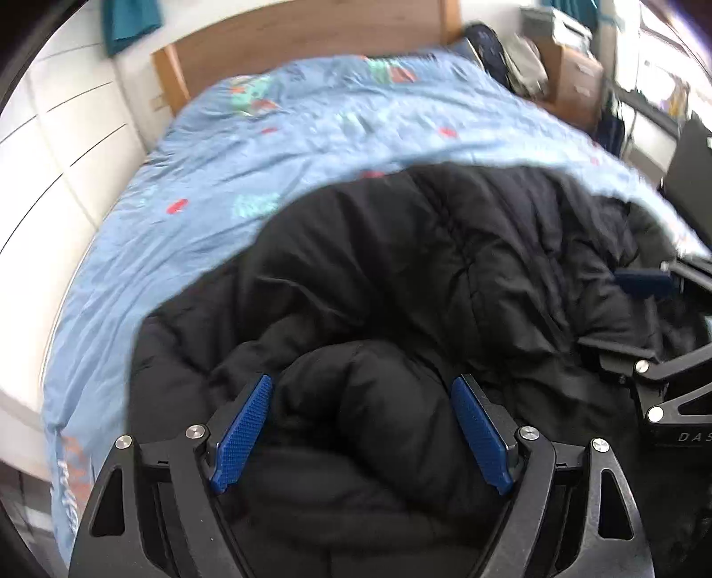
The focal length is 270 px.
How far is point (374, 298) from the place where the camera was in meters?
0.142

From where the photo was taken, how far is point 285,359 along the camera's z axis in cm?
12.6

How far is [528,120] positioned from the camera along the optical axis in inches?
20.14

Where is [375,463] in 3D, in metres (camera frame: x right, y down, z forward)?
(0.005, 0.060, 0.090)

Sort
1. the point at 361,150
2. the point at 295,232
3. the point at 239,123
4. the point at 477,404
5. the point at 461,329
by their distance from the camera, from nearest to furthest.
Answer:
1. the point at 477,404
2. the point at 461,329
3. the point at 295,232
4. the point at 361,150
5. the point at 239,123

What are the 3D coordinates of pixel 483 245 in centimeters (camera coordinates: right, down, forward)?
(6.1, -2.8, 12.4)

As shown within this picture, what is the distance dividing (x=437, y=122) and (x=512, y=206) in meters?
0.472

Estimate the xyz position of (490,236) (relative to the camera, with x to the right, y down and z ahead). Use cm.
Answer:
(6.4, -3.3, 12.2)

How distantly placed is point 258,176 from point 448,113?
455mm

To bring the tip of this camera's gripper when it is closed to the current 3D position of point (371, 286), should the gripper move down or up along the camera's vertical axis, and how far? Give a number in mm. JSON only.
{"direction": "up", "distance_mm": 43}

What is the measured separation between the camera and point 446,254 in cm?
13.2

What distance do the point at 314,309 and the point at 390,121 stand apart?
1.711 ft

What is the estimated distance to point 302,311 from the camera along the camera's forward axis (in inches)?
5.48

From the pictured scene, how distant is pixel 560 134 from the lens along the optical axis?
0.476 meters

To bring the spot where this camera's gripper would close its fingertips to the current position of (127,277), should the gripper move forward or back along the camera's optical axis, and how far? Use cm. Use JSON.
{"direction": "forward", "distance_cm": 16.2}

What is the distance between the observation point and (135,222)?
0.390 meters

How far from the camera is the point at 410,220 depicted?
138 millimetres

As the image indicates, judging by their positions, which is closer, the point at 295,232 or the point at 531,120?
the point at 295,232

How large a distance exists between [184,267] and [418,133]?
1.474 ft

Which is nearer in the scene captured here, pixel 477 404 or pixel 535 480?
pixel 535 480

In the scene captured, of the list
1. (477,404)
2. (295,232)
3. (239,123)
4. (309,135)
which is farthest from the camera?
(239,123)

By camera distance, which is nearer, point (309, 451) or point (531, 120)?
point (309, 451)

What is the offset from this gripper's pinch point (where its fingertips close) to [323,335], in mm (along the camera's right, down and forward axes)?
(-19, -18, 6)

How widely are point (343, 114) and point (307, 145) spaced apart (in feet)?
0.628

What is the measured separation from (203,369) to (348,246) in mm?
110

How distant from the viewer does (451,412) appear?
99 mm

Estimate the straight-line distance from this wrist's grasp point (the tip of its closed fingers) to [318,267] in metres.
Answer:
0.058
